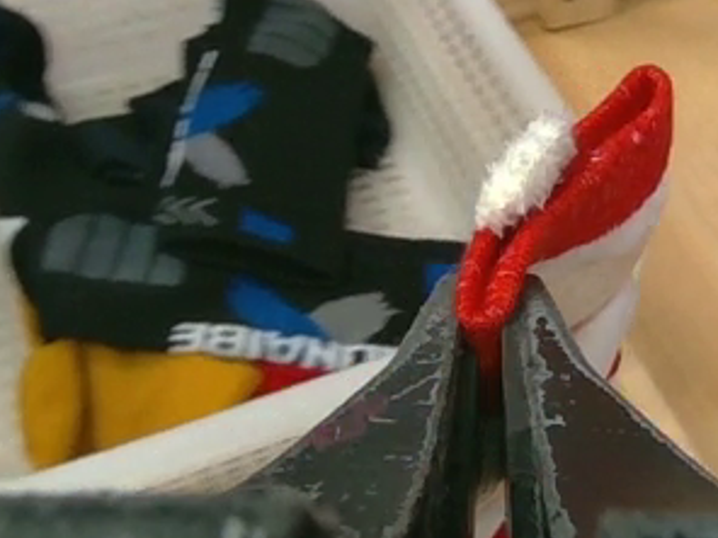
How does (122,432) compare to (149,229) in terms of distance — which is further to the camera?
(149,229)

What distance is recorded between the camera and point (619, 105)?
0.156 metres

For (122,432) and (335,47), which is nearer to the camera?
(122,432)

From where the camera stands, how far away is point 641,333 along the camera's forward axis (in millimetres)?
480

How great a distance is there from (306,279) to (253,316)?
29 millimetres

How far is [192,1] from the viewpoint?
59.9 centimetres

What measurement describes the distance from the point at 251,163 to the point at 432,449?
0.415 m

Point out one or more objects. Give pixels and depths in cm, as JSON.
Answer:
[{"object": "loose red sock", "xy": [593, 170], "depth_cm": 14.3}]

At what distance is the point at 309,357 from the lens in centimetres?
44.4

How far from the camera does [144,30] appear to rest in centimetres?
60.3

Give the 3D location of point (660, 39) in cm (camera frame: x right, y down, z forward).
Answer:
(18.2, -13.8, 60.5)

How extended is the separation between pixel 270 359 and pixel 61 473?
110mm

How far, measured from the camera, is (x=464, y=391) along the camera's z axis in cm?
10.5

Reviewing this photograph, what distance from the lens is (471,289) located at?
129 millimetres

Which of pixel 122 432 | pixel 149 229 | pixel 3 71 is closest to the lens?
pixel 122 432

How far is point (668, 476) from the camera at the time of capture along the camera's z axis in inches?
3.13

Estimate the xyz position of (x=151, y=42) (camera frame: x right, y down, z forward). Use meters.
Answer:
(-0.115, -0.129, 0.607)
